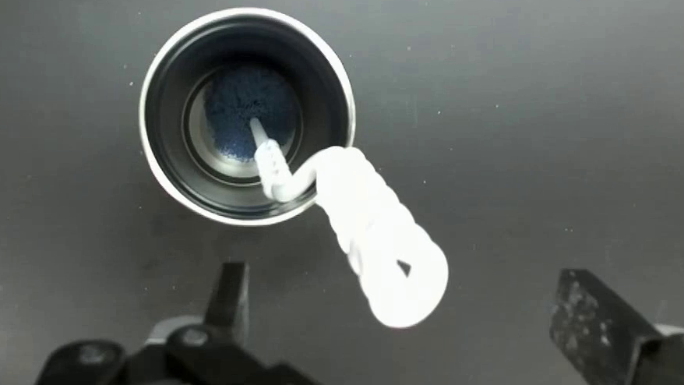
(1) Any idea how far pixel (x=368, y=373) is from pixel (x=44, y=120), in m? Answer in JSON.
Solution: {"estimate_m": 0.337}
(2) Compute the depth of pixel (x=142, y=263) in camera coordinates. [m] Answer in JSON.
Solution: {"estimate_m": 0.449}
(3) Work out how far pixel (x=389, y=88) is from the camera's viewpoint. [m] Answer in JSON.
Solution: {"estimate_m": 0.471}
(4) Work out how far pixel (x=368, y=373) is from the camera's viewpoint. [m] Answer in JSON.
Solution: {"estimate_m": 0.495}
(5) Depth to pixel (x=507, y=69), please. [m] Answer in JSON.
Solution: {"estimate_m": 0.488}
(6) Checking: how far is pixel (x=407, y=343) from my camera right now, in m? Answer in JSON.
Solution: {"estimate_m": 0.499}
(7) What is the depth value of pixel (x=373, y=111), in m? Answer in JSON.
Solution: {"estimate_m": 0.471}
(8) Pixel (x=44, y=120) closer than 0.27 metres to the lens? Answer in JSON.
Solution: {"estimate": false}
